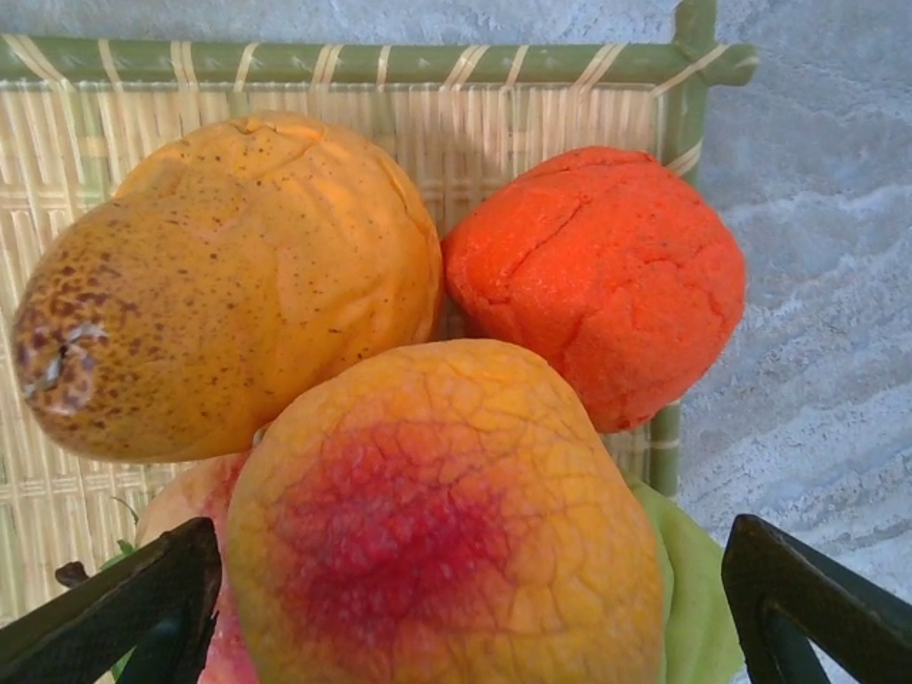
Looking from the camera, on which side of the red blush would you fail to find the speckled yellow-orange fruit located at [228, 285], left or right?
right

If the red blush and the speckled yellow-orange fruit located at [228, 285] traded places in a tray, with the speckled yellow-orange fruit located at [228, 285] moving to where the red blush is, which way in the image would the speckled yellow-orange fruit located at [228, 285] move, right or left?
right

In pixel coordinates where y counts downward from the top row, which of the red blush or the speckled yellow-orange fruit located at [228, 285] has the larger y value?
the red blush

